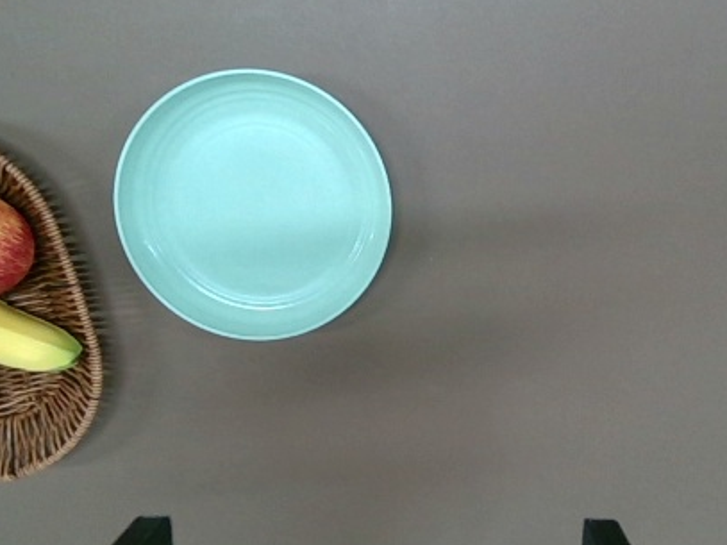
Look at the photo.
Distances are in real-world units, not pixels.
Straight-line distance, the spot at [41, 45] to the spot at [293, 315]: 0.26 meters.
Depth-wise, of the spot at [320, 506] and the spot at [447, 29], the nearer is the spot at [447, 29].
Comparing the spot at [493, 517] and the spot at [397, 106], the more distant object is the spot at [493, 517].
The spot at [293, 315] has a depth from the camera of 0.53 meters.
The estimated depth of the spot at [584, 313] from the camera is 0.54 meters.
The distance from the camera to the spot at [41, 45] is 0.50 meters.
